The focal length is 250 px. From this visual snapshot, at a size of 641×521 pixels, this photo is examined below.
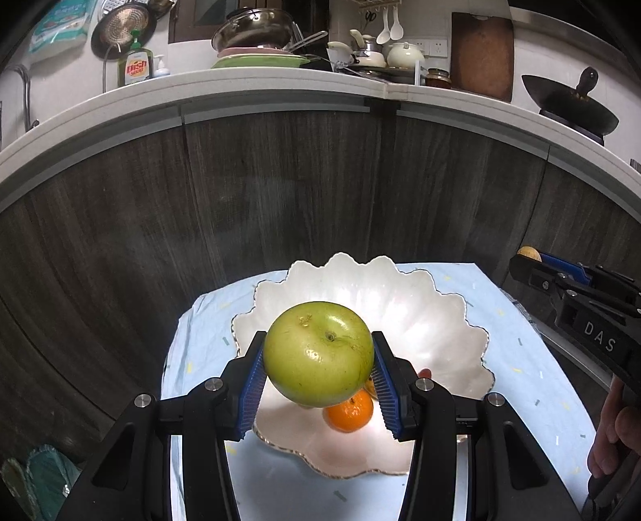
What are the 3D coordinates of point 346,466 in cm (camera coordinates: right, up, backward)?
(2.1, -16.1, -14.7)

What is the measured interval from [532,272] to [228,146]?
15.42 inches

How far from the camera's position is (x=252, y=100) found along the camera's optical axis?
12.54 inches

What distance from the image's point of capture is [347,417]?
0.196m

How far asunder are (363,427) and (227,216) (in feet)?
1.180

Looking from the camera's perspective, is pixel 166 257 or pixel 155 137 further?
pixel 166 257

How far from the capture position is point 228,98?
11.57 inches

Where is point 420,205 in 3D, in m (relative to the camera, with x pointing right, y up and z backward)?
(0.230, 0.129, -0.539)

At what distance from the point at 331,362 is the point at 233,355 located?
24.4 cm

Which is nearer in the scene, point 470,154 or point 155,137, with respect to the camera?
point 155,137

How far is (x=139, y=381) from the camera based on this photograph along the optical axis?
376mm

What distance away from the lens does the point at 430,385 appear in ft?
0.224

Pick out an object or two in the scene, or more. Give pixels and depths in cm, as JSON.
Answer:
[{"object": "big green apple", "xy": [318, 354], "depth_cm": 8.3}, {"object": "light blue cloth", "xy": [521, 347], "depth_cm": 28.0}, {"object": "white scalloped bowl", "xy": [403, 306], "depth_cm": 33.1}, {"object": "orange", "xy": [349, 411], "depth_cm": 19.8}]

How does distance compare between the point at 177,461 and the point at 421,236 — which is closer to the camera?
the point at 177,461

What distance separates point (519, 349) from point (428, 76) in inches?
36.40

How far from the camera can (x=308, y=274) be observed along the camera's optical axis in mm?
333

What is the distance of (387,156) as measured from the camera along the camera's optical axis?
0.555 meters

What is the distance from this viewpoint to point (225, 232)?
400mm
